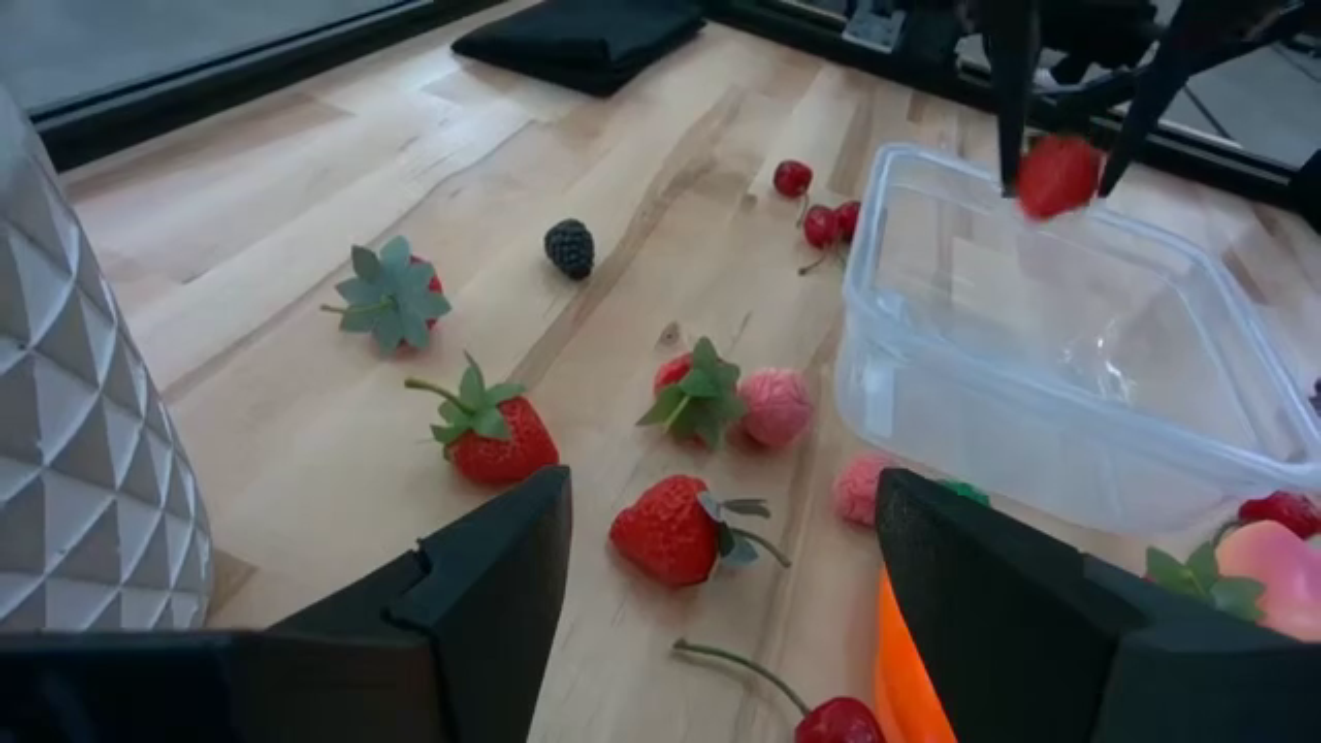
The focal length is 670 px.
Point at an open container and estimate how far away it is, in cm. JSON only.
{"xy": [1033, 341], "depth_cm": 34.9}
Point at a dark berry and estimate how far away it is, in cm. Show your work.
Position in the image: (566, 250)
Opposite edges: (568, 219), (568, 277)
Apparent span = 277 - 219 = 58 px
True span ~ 2.8 cm
Distance = focal length * true span / apparent span = 670 * 2.8 / 58 = 32.3 cm
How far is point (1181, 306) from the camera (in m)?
0.307
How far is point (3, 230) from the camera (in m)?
0.098
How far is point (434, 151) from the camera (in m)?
0.376
